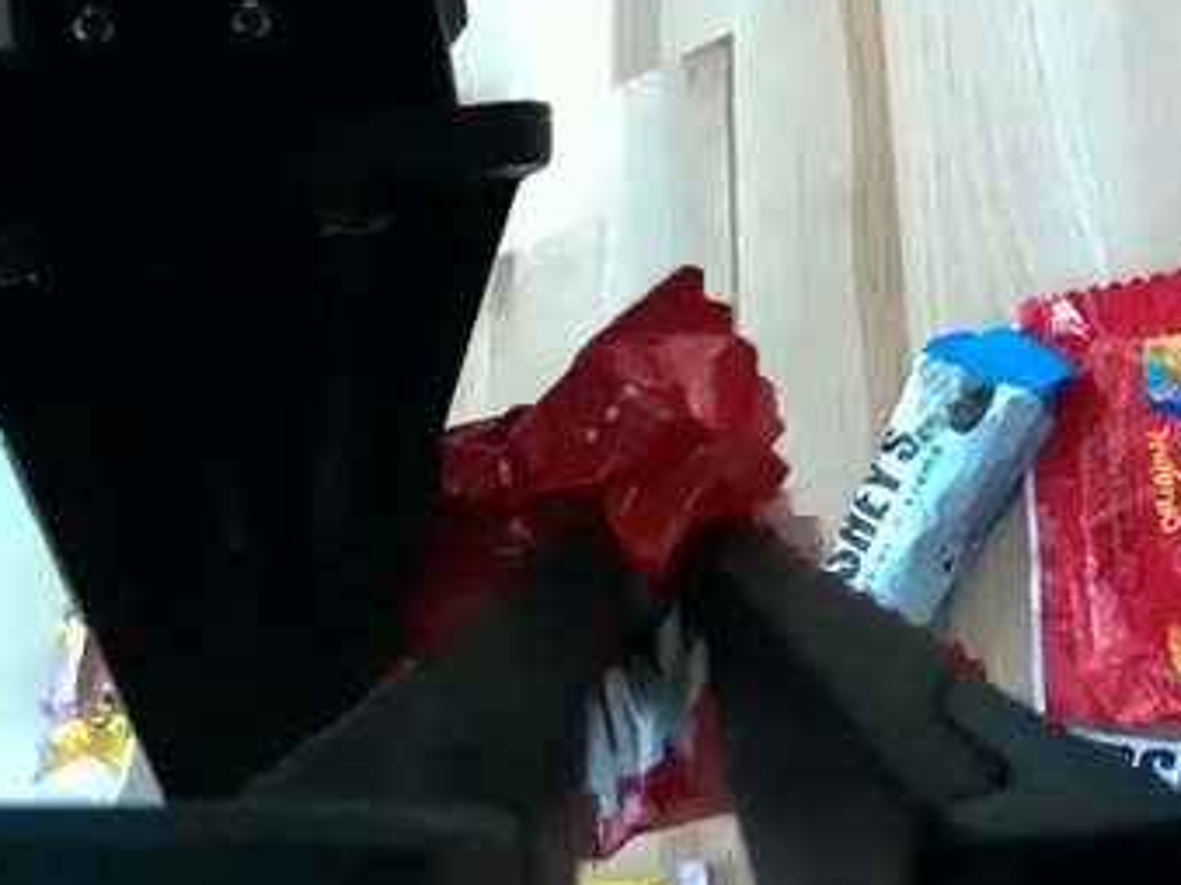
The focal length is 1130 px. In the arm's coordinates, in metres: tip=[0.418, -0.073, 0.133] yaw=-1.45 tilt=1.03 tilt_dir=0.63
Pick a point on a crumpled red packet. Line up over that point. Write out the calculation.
Crumpled red packet: pixel (607, 447)
Spot straight below the gripper: (650, 570)
Error right in the image ≈ 0.001 m
Error up in the image ≈ 0.010 m
Image right, in the arm's axes = (cos(yaw), sin(yaw)) = (cos(-1.45), sin(-1.45)) = (0.121, -0.993)
Image up, in the arm's axes = (-sin(yaw), cos(yaw)) = (0.993, 0.121)
Move = error right × image right + error up × image up = 0.001 × (0.121, -0.993) + 0.010 × (0.993, 0.121) = (0.010, 0.000) m
New position = tip + move = (0.418, -0.073) + (0.010, 0.000) = (0.428, -0.073) m
Distance to move = √(0.010² + 0.000²) = 0.010 m
Lined up before moving (within 0.02 m)? 0.010 < 0.02, so yes
